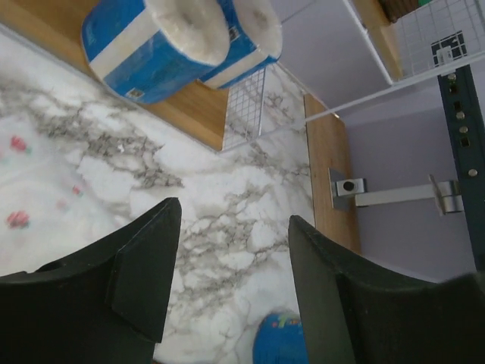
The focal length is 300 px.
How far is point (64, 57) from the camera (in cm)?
28.2
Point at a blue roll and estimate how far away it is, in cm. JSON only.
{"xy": [148, 47], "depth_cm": 25.3}
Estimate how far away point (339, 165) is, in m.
0.780
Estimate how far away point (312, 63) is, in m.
0.660
